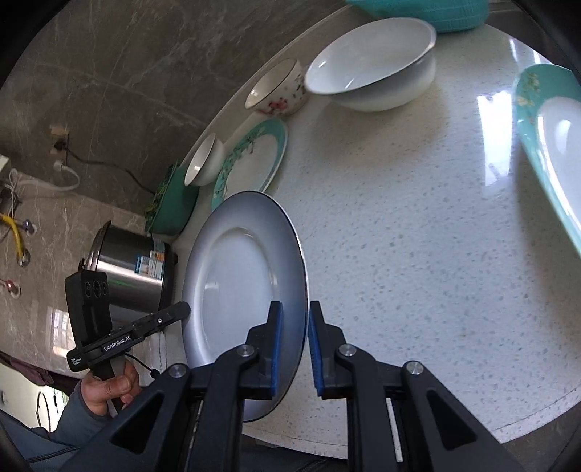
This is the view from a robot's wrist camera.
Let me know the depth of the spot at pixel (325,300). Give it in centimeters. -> About 15.9 centimetres
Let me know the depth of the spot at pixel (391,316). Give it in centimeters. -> About 12.0 centimetres
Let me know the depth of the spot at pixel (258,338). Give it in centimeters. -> About 8.9 centimetres
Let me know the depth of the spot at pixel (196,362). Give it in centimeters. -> About 19.9 centimetres
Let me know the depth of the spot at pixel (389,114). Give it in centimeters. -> About 15.8 centimetres
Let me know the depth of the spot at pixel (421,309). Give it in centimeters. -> About 10.8 centimetres
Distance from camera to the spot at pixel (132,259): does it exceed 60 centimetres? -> No
